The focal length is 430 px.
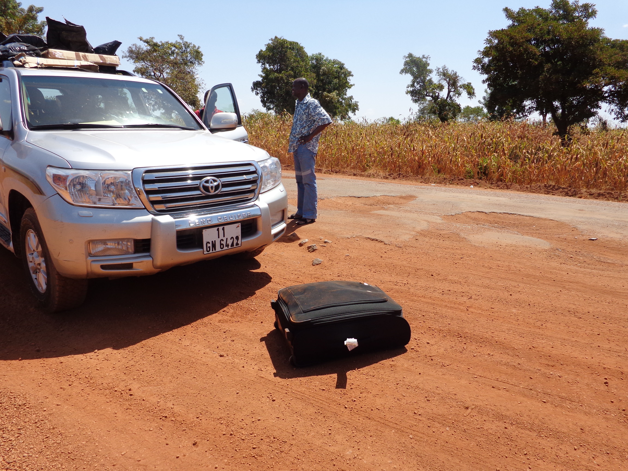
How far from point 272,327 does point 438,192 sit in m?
6.00

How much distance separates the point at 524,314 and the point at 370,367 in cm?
149

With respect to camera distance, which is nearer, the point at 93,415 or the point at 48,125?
the point at 93,415

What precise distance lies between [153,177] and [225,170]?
0.56m

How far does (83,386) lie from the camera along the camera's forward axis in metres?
2.44

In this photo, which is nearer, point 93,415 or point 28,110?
point 93,415

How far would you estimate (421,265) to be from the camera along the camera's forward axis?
171 inches

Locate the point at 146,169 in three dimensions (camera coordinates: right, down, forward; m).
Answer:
(-1.14, -0.45, 2.93)

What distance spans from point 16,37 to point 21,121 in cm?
323

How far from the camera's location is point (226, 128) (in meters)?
4.59

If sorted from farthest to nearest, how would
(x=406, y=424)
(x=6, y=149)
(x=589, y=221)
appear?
1. (x=589, y=221)
2. (x=6, y=149)
3. (x=406, y=424)

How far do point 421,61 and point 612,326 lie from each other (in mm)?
67385

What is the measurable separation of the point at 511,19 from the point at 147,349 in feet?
82.3

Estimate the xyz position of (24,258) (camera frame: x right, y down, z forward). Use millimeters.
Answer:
(-2250, 178, 3346)

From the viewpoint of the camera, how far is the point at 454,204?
23.1 feet

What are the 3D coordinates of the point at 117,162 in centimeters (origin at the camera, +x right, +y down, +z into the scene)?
(-132, -49, 289)

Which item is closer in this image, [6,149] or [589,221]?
[6,149]

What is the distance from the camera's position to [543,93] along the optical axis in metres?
19.5

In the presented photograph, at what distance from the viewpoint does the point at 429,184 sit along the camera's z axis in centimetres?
1017

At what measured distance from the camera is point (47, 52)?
4672 millimetres

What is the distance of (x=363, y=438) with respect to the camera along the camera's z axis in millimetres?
2039

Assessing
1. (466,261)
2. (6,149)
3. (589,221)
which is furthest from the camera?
(589,221)

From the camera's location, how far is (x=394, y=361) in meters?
2.71
